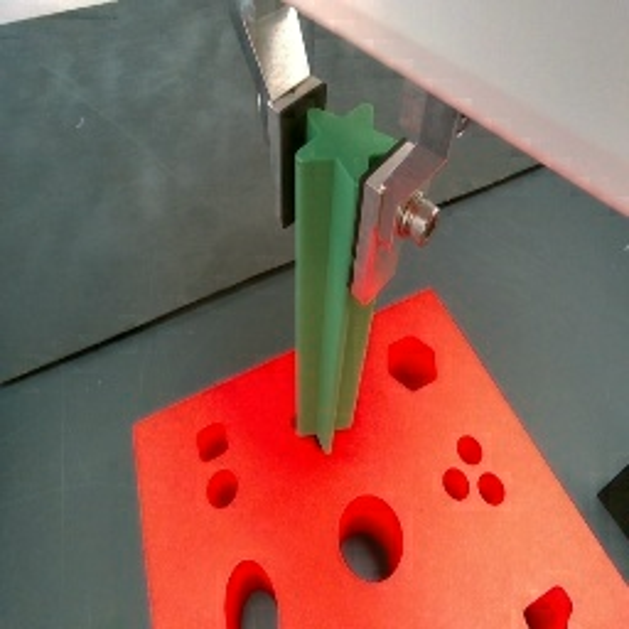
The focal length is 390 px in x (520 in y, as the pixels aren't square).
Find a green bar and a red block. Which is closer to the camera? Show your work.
Green bar: at (332, 328), depth ≈ 16.6 cm
Red block: at (472, 527), depth ≈ 21.1 cm
Comparison: 16.6 < 21.1
Closer to the camera: green bar
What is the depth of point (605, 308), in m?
0.349
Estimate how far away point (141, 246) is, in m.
0.341
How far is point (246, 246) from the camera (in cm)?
36.5
